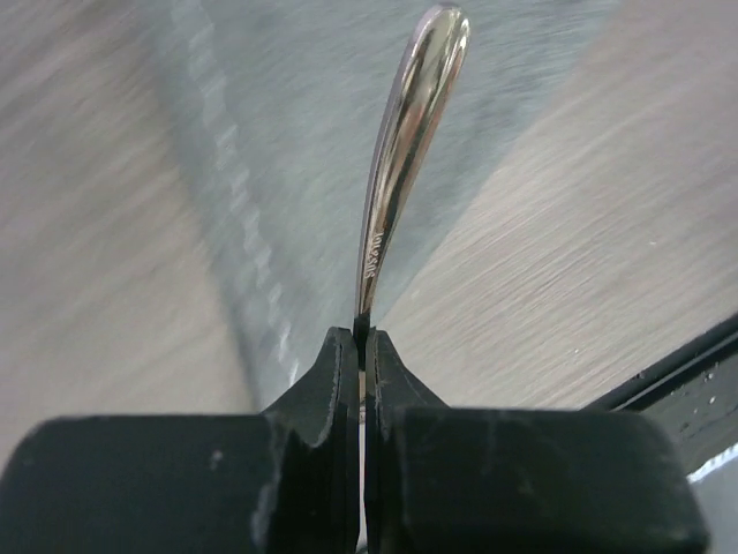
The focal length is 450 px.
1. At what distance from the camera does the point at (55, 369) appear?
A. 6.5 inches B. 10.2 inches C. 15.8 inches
B. 10.2 inches
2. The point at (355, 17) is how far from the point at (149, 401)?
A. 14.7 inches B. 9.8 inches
B. 9.8 inches
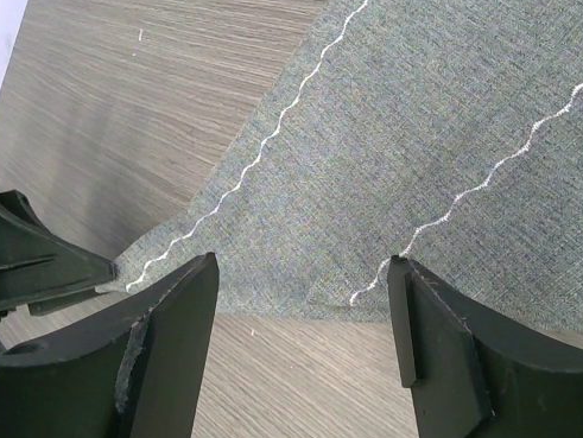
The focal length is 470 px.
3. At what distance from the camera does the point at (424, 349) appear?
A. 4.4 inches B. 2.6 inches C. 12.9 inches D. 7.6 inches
A. 4.4 inches
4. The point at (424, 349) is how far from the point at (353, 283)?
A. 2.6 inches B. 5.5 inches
B. 5.5 inches
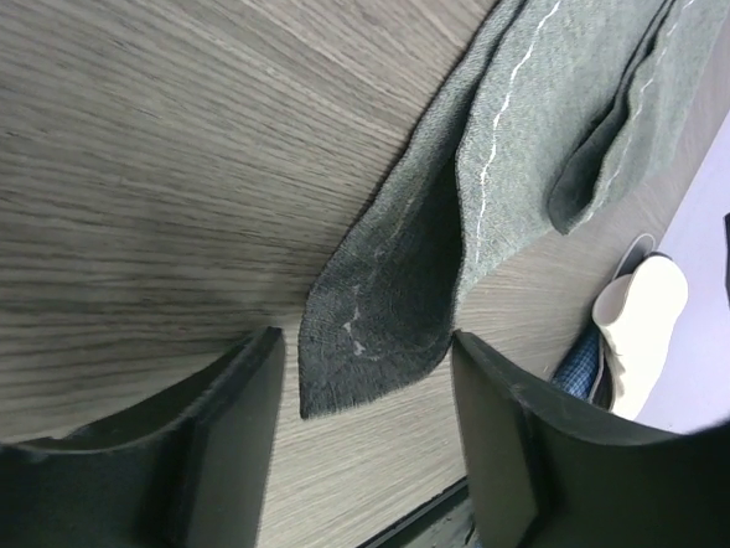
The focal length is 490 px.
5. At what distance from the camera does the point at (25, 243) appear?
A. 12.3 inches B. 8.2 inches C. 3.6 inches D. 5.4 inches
C. 3.6 inches
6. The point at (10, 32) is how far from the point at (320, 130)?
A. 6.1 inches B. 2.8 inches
B. 2.8 inches
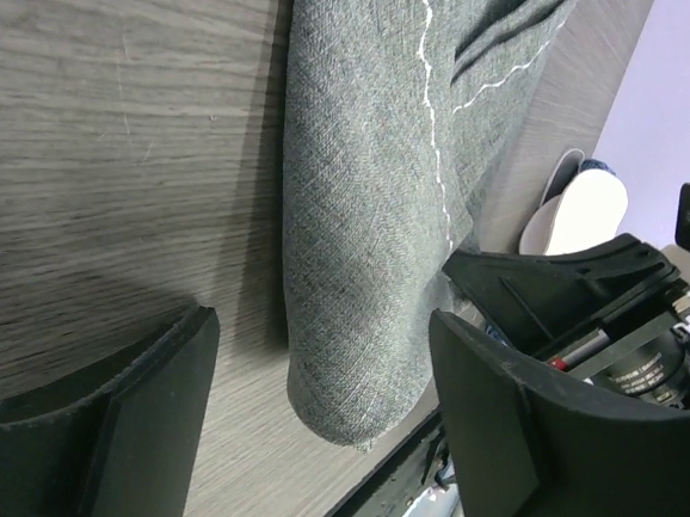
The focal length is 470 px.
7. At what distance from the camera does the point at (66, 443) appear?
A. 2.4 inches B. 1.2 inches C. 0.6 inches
A. 2.4 inches
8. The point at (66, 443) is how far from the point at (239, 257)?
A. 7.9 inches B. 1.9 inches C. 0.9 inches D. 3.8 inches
D. 3.8 inches
